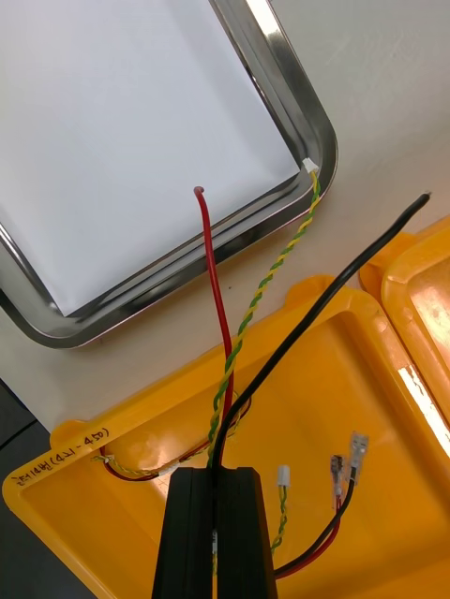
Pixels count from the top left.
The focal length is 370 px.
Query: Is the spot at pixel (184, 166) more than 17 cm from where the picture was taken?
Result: yes
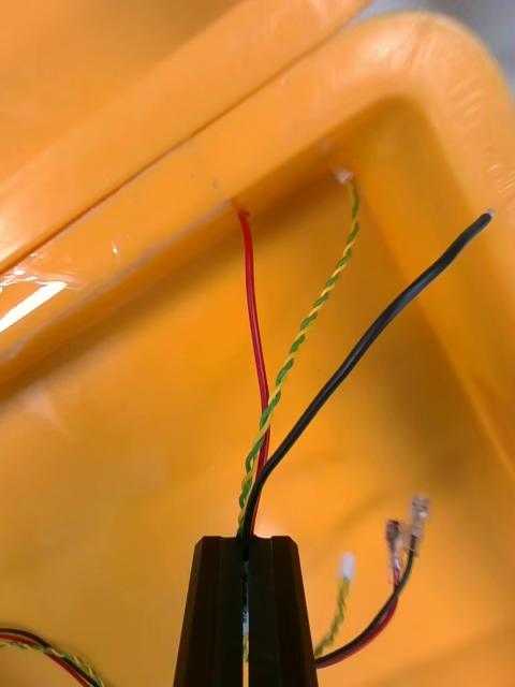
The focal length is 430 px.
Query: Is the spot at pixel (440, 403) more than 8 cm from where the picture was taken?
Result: yes
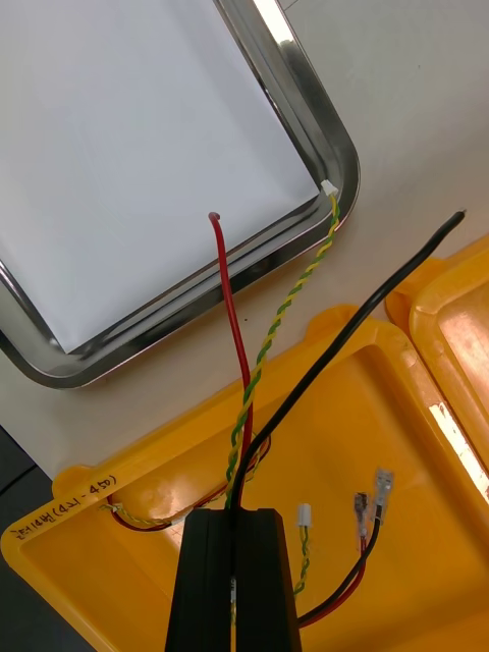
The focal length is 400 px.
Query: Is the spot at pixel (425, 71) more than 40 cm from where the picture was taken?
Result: no
